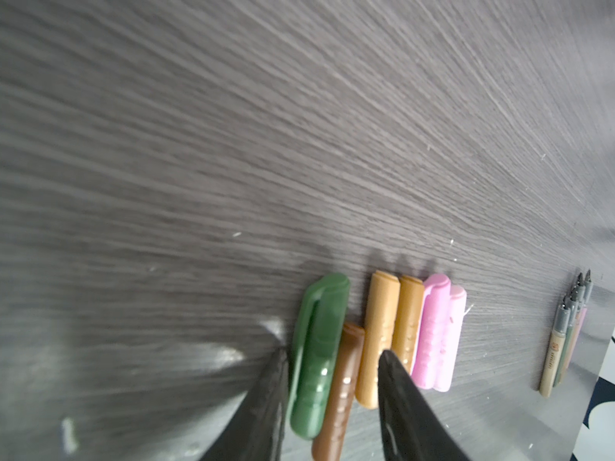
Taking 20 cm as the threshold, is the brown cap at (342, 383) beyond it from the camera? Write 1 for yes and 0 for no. 0
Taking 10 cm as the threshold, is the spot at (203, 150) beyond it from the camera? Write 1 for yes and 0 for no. 0
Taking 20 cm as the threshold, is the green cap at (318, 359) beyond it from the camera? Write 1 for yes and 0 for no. 0
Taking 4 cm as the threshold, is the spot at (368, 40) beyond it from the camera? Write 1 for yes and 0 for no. 1
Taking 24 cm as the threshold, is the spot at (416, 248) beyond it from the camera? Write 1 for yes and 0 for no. 0
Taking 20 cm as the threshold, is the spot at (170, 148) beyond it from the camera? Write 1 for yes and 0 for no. 0
